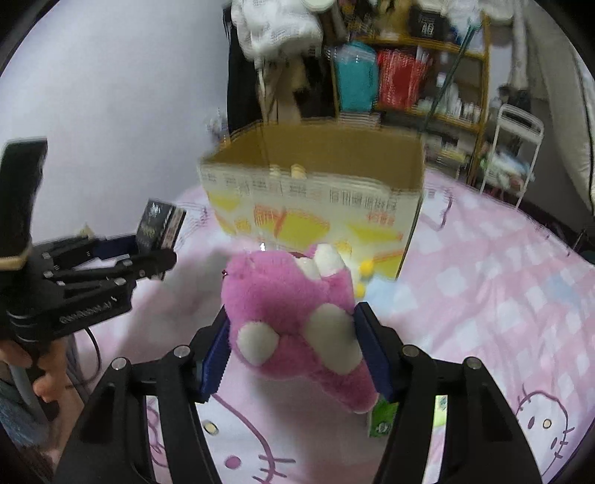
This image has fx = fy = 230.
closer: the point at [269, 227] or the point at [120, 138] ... The point at [269, 227].
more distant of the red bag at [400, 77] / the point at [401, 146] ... The red bag at [400, 77].
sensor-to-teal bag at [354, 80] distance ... 75 centimeters.
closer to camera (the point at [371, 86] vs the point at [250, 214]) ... The point at [250, 214].
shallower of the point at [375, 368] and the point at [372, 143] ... The point at [375, 368].
